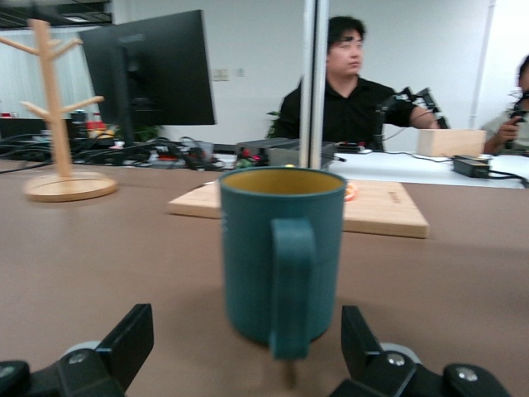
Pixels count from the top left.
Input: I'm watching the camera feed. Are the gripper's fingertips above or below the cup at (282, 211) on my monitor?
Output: In the picture, the gripper's fingertips are below the cup at (282, 211).
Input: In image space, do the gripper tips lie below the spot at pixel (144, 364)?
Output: No.
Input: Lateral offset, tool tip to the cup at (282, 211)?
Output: 1.8 centimetres right or so.
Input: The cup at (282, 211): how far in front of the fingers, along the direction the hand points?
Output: Around 0.6 centimetres to go.
